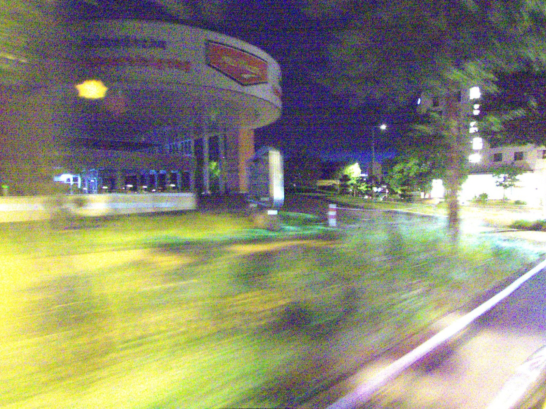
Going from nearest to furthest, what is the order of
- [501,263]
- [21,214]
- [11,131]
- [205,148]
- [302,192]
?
[501,263] < [21,214] < [11,131] < [302,192] < [205,148]

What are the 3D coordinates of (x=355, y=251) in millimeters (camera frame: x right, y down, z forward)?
(1606, 888, 6724)

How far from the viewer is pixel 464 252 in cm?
714

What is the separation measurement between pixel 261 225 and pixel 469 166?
51821 mm

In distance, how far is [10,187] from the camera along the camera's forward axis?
101ft

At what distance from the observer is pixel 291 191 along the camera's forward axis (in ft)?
146

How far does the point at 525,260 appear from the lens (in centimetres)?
781

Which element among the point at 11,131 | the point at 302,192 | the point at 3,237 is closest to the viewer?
the point at 3,237

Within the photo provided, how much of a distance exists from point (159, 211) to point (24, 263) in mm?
9189

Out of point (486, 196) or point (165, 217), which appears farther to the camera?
point (486, 196)

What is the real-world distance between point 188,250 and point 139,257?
1243 millimetres

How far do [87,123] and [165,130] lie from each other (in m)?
11.3

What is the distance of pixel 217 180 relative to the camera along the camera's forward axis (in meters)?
61.5

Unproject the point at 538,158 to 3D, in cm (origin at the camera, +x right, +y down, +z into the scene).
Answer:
(4070, -686, 5427)

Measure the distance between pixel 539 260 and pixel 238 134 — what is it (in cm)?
4690

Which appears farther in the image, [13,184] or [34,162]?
[13,184]

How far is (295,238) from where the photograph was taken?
416 inches

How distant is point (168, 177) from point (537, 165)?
211ft

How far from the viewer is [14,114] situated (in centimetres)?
3099

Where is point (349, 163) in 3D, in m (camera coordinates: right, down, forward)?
(16.39, -8.46, 74.04)

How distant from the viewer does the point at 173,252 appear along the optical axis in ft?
24.6

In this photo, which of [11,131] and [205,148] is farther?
[205,148]

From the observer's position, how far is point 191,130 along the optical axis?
54375 millimetres
